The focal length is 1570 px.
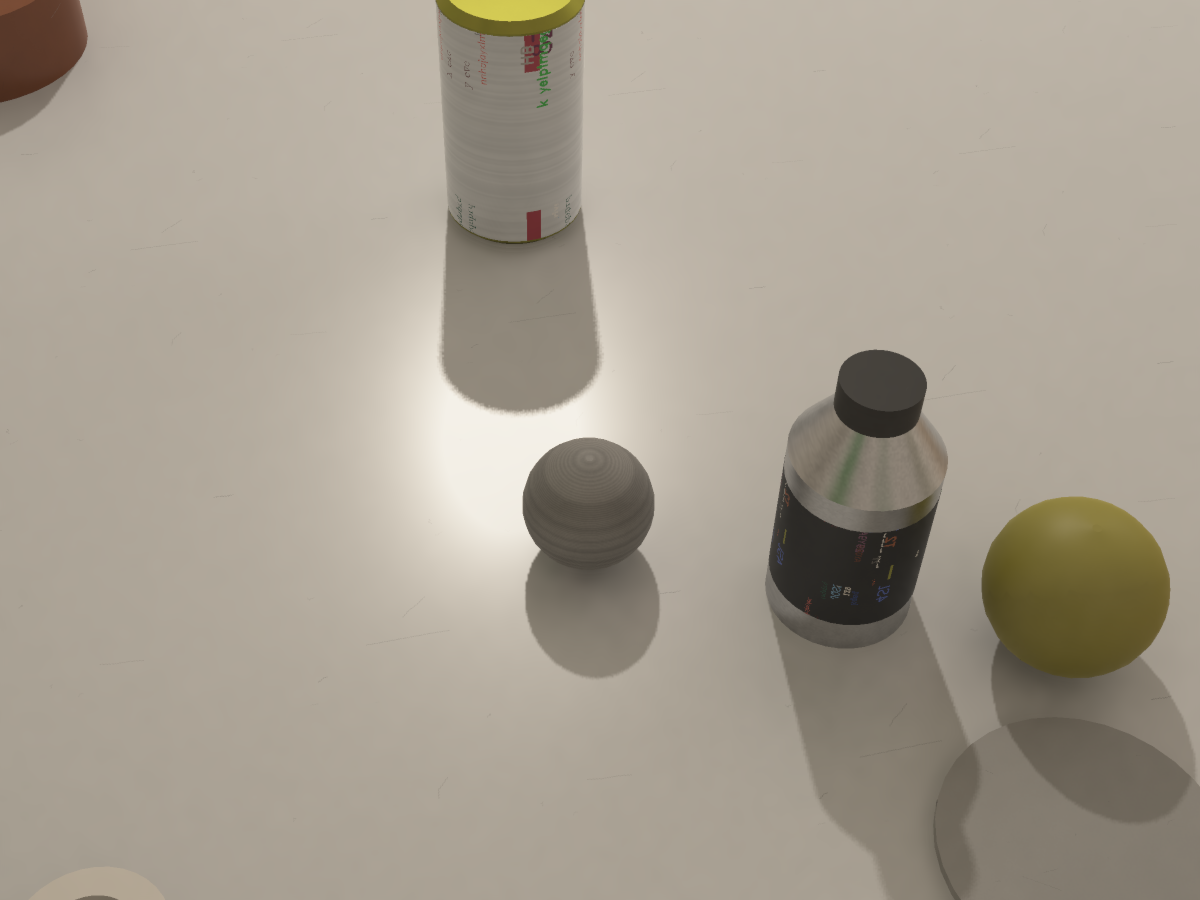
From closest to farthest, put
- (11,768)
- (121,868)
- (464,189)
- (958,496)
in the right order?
(121,868) → (11,768) → (958,496) → (464,189)

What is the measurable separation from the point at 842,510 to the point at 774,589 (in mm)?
70

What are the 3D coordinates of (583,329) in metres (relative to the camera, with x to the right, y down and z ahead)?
(-0.008, -0.055, 0.719)

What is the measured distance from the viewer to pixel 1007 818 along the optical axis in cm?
54.7

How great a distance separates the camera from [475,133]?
0.712 metres

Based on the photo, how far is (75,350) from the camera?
2.303 feet

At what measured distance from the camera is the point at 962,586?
622mm

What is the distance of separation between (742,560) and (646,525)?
4.9 centimetres

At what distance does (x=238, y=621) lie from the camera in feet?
1.975

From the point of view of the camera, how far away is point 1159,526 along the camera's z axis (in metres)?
0.646

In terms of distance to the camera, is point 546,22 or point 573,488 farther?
point 546,22

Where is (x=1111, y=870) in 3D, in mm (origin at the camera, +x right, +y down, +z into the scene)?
(174, 143, 534)

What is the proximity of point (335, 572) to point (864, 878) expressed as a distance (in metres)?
0.233

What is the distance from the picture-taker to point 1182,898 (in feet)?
1.732

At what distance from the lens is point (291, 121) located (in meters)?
0.823

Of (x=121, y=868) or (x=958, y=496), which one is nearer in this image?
(x=121, y=868)

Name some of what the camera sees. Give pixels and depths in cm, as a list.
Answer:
- can (512, 114): 70.0 cm

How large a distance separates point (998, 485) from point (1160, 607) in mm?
114
